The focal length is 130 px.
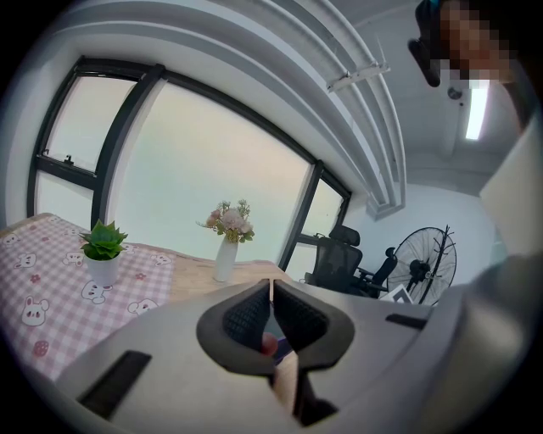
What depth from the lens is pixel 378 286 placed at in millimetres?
1088

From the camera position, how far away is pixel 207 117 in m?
0.761

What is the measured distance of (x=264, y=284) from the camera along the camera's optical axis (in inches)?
3.83

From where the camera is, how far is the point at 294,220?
1390 millimetres

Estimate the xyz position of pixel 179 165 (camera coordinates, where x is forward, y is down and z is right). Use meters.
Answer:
(0.755, -0.365, -0.646)

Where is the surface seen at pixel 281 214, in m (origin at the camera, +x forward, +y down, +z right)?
(1.316, -0.024, 0.107)

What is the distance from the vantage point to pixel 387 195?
180.9cm

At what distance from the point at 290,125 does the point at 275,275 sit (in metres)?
1.143

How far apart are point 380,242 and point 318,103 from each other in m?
2.612

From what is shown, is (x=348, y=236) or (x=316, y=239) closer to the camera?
(x=348, y=236)

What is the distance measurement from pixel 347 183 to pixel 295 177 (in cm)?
87.1

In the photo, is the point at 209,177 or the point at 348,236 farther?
the point at 348,236

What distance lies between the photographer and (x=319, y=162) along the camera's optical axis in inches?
52.47

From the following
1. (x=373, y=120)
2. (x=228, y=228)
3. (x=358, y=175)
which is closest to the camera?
(x=228, y=228)

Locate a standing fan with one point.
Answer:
[425, 264]

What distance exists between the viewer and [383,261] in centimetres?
191.8

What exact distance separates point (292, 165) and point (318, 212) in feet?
2.301

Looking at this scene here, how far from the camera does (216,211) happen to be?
446mm
